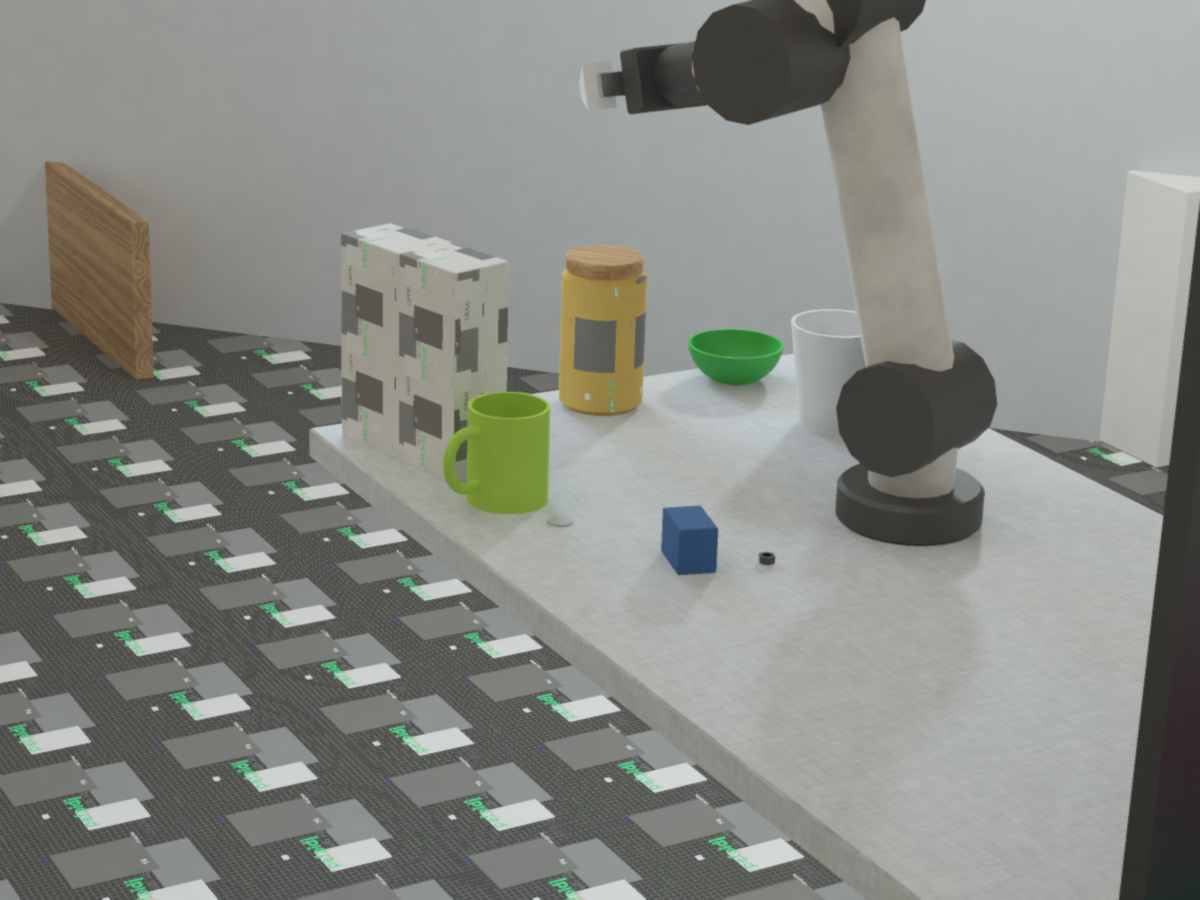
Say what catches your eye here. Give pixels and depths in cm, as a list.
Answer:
- block [689, 540]: 206.0 cm
- bowl [735, 354]: 257.5 cm

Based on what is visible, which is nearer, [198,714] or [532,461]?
[532,461]

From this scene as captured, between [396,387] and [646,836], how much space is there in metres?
1.38

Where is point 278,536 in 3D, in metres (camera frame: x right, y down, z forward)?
(-0.568, 0.153, 4.475)

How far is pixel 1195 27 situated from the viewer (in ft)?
15.58

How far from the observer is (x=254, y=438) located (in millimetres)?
4938

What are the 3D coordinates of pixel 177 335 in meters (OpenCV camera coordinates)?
(-0.922, -0.250, 5.529)

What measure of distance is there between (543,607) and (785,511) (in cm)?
30.2

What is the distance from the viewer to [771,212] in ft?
16.77

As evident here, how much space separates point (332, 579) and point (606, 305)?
2006 mm

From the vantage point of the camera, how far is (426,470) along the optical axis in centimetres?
227.2

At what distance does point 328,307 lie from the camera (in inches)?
215.55

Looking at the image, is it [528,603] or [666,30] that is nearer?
[528,603]

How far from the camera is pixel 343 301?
2308 millimetres

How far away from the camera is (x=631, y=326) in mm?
2402

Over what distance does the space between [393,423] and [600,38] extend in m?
2.92

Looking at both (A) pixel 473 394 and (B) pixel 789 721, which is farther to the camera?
(A) pixel 473 394

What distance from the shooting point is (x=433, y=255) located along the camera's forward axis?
2.23 meters
